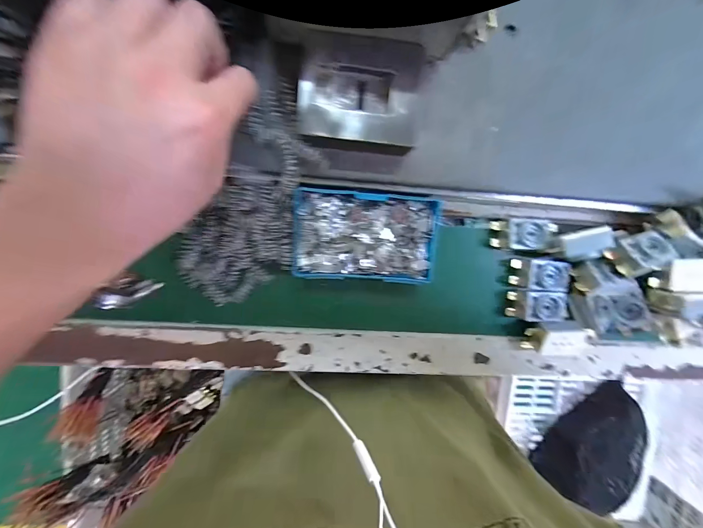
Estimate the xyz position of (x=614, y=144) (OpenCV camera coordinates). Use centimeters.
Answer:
(23.3, -10.6, 26.9)

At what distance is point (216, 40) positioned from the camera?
16.6 cm

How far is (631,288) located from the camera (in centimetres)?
26.7

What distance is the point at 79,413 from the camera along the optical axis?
2.023ft

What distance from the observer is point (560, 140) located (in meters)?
0.267

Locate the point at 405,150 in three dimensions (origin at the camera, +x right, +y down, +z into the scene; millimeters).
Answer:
(39, -81, 219)

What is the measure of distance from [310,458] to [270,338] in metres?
0.101

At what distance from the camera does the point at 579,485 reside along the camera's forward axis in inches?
18.56

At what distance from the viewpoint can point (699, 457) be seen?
2.186 feet

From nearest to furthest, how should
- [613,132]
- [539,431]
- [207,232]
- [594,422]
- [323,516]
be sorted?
1. [323,516]
2. [207,232]
3. [613,132]
4. [594,422]
5. [539,431]

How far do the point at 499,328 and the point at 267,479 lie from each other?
9.07 inches

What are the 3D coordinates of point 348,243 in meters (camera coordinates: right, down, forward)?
(-0.003, -0.017, 0.253)

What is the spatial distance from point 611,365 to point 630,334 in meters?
0.038

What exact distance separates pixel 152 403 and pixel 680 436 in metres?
1.237

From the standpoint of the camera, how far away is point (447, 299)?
0.293 meters

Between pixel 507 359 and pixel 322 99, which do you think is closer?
pixel 322 99

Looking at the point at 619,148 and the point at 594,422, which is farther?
the point at 594,422

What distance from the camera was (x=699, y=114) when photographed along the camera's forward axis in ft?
0.843

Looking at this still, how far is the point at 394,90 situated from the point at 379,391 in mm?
254

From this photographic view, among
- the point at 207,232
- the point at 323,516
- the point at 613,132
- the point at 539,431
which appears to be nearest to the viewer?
the point at 323,516

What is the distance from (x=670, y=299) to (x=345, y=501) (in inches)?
12.11

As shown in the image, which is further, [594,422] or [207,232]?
[594,422]

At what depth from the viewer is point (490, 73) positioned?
0.234 m
